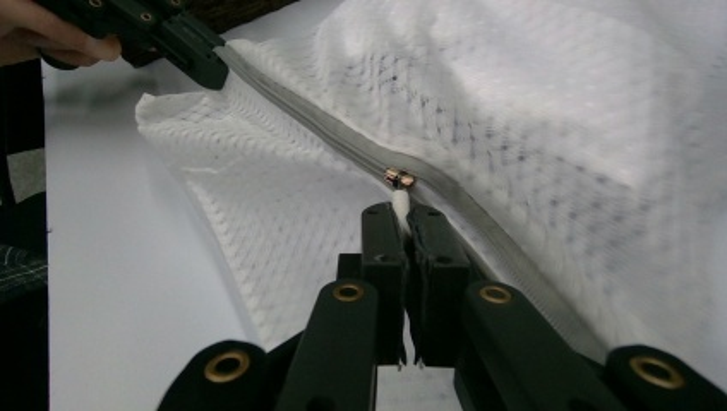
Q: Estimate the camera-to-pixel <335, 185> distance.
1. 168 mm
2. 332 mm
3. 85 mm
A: 1
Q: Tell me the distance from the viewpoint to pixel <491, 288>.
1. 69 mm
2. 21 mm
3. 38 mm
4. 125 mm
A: 1
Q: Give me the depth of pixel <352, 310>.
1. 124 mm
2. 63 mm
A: 2
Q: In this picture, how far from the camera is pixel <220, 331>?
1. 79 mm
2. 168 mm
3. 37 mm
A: 2
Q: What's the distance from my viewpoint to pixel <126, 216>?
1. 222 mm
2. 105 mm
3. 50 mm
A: 1
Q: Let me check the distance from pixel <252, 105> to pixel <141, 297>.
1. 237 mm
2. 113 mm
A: 2
